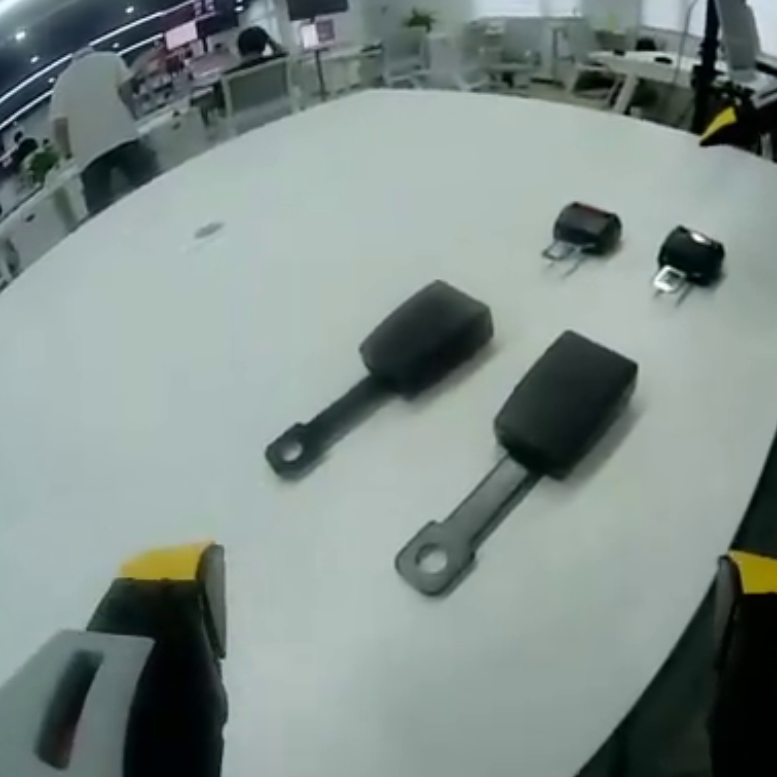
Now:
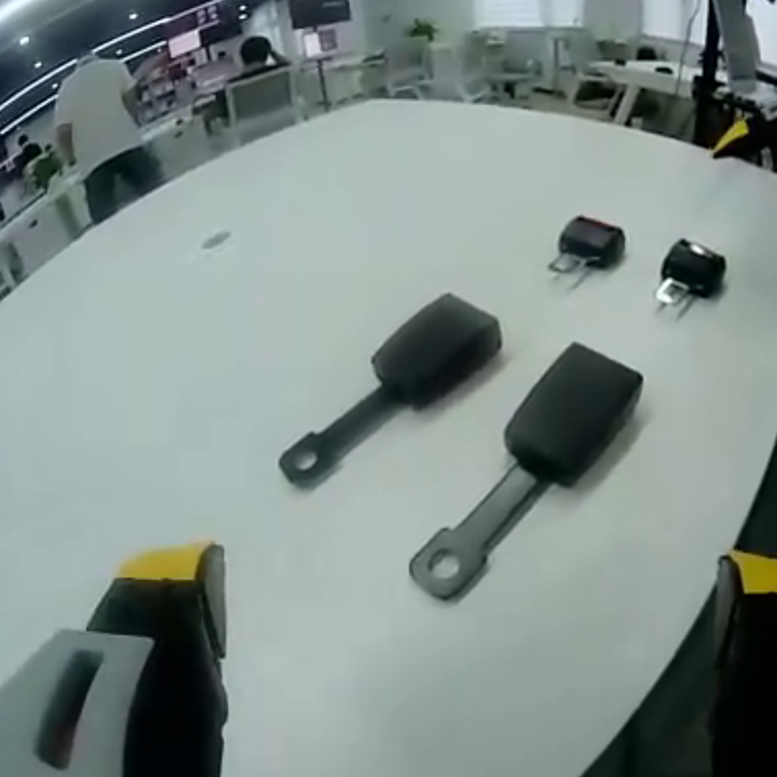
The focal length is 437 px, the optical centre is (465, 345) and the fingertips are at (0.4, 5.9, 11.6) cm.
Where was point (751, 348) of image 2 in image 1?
[748, 337]
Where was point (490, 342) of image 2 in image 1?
[481, 330]
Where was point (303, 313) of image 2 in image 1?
[294, 302]
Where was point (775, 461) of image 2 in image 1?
[775, 453]
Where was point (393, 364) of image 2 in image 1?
[382, 353]
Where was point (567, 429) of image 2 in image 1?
[559, 419]
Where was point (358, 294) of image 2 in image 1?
[349, 283]
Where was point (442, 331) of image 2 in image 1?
[433, 320]
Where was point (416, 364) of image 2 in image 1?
[405, 353]
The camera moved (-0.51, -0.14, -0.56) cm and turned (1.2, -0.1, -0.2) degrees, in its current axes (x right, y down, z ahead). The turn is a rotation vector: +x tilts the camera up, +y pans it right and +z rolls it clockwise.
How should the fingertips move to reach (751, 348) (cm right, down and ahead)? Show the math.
Match in image 1: (748, 337)
Lens distortion: too large to triangulate
Depth by eye ~ 27.4 cm
Right of the camera ~ 21.2 cm
Down from the camera ~ 0.2 cm
From the fingertips = (right, down, depth) - fingertips = (21.2, 0.2, 27.4) - (0.4, 5.9, 11.6) = (20.8, -5.7, 15.8) cm
Between the fingers? no
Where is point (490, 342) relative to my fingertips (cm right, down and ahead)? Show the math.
Match in image 1: (481, 330)
Lens distortion: small
With the camera's turn undone = (481, 330) rotated by (-1.2, 0.1, 0.2) degrees = (482, 339)
Shift in x = 482 - 490 = -8 px, too small to triangulate
Depth by eye ~ 27.2 cm
Right of the camera = (x - centre x) * depth / focal length = (490 - 465) * 27.2 / 437 = 1.6 cm
Down from the camera = (y - centre y) * depth / focal length = (342 - 345) * 27.2 / 437 = -0.2 cm
From the fingertips = (right, down, depth) - fingertips = (1.6, -0.2, 27.2) - (0.4, 5.9, 11.6) = (1.2, -6.1, 15.6) cm
Between the fingers? no
